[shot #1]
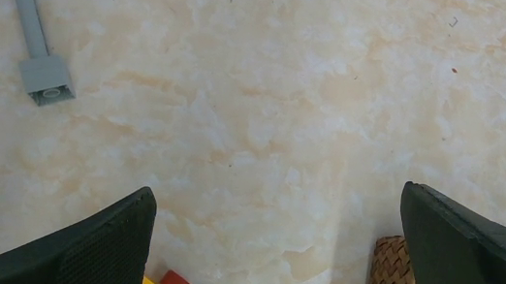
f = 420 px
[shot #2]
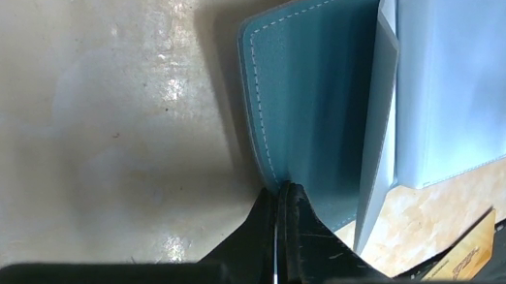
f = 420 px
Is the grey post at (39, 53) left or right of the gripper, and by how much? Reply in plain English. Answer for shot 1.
The horizontal offset in the image from the tool tip to the grey post at (39, 53) is 8.2 inches left.
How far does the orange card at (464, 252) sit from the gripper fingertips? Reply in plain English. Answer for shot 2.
Measured from the fingertips, the orange card at (464, 252) is 7.7 inches away.
